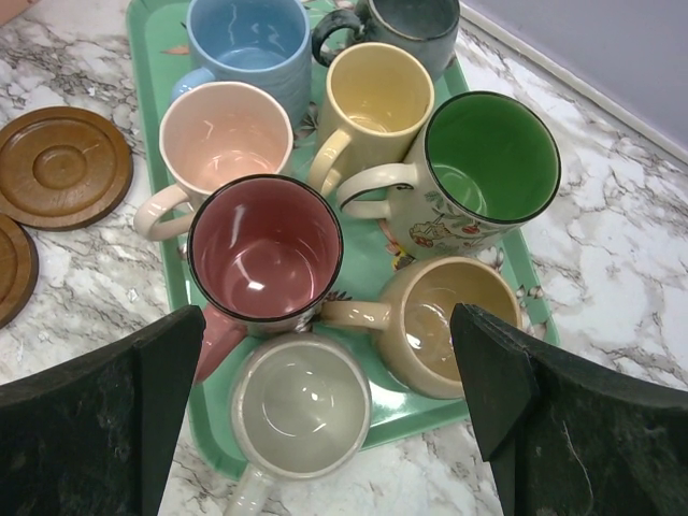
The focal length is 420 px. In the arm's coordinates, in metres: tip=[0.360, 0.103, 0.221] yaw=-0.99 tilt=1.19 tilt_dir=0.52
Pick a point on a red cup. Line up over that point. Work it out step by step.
Red cup: at (266, 244)
Going straight down, the gripper lands at: (302, 347)
Gap right in the picture ≈ -0.026 m
Gap up in the picture ≈ 0.078 m
Picture right, in the arm's axes = (cos(yaw), sin(yaw)) = (cos(-0.99), sin(-0.99)) = (0.549, -0.836)
Picture up, in the arm's axes = (-sin(yaw), cos(yaw)) = (0.836, 0.549)
Move = gap right * picture right + gap up * picture up = -0.026 * (0.549, -0.836) + 0.078 * (0.836, 0.549) = (0.051, 0.065) m
Target = tip + move = (0.360, 0.103) + (0.051, 0.065) = (0.411, 0.168) m
Distance to move = sqrt(0.051^2 + 0.065^2) = 0.083 m
Already lined up (within 0.02 m)? 0.083 >= 0.02, so no
